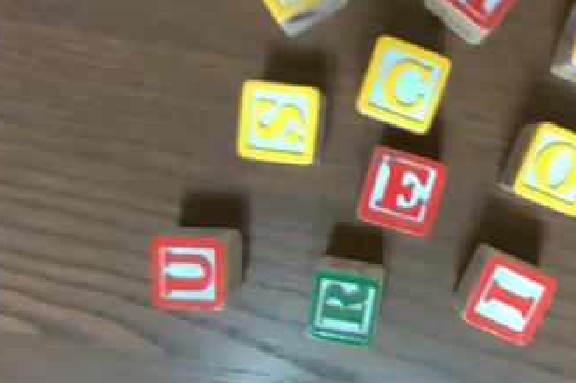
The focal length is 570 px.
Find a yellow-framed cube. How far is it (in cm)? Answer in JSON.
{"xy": [408, 70], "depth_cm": 21.8}
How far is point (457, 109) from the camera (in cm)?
24.9
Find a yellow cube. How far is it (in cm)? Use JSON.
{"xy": [280, 107], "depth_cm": 22.2}
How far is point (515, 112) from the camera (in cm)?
24.9
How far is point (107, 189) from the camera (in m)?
0.258
